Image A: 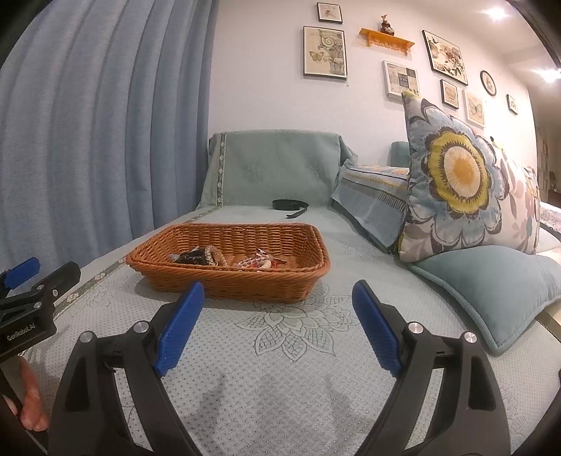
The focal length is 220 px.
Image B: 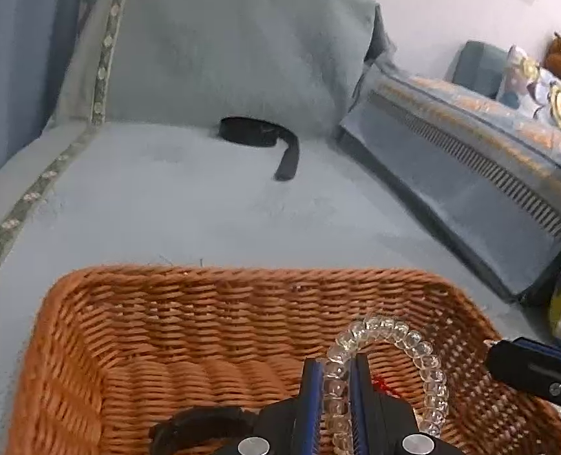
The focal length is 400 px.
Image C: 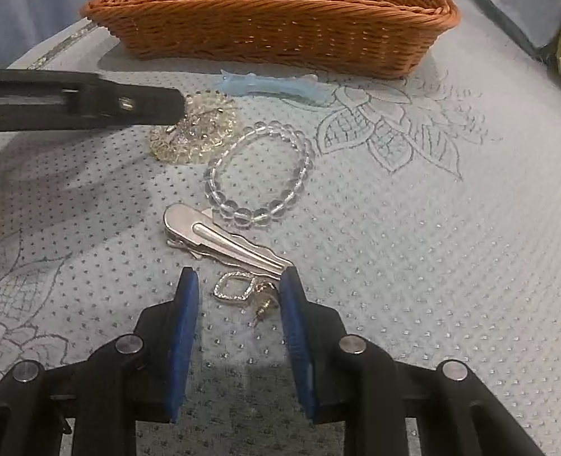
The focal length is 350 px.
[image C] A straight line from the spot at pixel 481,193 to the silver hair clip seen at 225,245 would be 13.3 cm long.
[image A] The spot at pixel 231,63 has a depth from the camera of 117.3 cm.
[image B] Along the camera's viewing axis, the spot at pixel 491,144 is 57.5 cm out.
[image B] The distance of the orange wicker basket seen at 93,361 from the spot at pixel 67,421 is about 6.4 cm.
